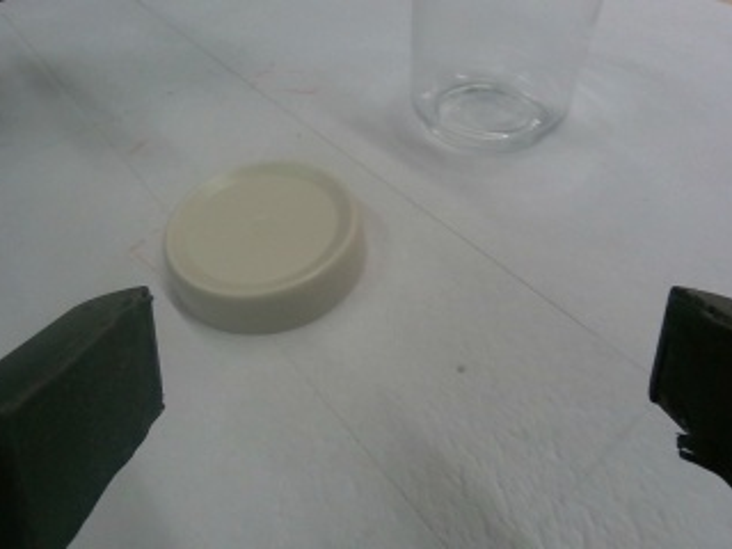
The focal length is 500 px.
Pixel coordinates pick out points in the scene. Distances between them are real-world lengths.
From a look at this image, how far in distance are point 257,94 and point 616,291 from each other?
0.230m

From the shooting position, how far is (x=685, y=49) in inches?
12.33

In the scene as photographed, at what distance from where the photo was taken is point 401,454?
0.163 meters

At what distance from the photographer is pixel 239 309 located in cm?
18.4

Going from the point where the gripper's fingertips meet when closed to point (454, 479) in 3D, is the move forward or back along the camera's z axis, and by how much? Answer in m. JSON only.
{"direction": "forward", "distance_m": 0.045}

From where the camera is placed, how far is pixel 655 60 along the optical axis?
306 millimetres

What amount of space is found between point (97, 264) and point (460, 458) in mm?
176

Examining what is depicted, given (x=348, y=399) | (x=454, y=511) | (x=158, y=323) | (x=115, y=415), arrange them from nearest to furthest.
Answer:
(x=115, y=415)
(x=454, y=511)
(x=348, y=399)
(x=158, y=323)

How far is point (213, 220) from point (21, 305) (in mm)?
91

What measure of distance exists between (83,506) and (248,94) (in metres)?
0.283

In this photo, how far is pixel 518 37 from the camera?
247 millimetres

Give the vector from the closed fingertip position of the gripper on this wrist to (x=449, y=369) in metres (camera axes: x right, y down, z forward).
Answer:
(0.023, 0.028, 0.069)

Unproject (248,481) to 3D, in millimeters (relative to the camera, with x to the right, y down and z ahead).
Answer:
(-38, 67, 160)

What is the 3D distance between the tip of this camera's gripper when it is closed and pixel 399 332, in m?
0.082

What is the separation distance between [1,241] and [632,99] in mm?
339

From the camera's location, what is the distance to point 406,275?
0.210 metres

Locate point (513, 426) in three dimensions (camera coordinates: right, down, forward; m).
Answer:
(0.049, 0.051, 0.167)

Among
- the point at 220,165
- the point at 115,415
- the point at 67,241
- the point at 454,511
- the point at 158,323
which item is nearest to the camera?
the point at 115,415

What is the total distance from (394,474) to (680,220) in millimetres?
170

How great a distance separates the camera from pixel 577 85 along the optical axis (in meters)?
0.294

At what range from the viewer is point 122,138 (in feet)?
0.927

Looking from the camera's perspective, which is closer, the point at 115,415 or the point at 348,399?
the point at 115,415

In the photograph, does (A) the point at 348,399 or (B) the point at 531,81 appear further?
(B) the point at 531,81

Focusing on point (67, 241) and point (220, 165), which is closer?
point (67, 241)

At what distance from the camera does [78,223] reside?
24.0cm

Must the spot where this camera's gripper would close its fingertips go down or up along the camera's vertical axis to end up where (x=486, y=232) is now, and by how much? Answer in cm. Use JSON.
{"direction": "up", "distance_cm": 2.5}

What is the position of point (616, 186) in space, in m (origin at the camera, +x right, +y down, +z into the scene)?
(0.119, -0.042, 0.238)
